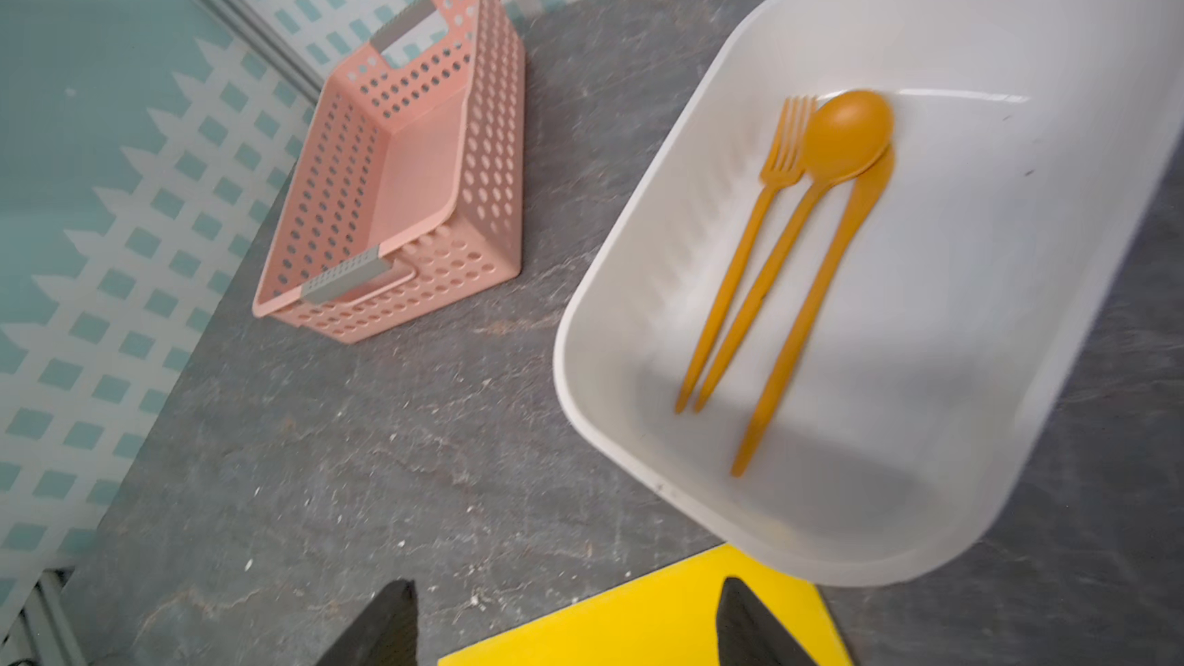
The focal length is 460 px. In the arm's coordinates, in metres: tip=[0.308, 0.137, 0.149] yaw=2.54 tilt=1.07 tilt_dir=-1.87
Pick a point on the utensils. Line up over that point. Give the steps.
Utensils: at (784, 242)
Going straight down, the gripper lands at: (714, 622)
Gap right in the picture ≈ 0.067 m
Gap up in the picture ≈ 0.162 m
Picture right, in the arm's axes = (cos(yaw), sin(yaw)) = (cos(2.54), sin(2.54)) = (-0.824, 0.566)
Picture up, in the arm's axes = (-sin(yaw), cos(yaw)) = (-0.566, -0.824)
Move = gap right × picture right + gap up × picture up = 0.067 × (-0.824, 0.566) + 0.162 × (-0.566, -0.824) = (-0.147, -0.096) m
New position = tip + move = (0.308, 0.137) + (-0.147, -0.096) = (0.161, 0.041) m
Distance to move = √((-0.147)² + (-0.096)²) = 0.176 m
Lined up to begin with (within 0.02 m)? 0.176 ≥ 0.02, so no
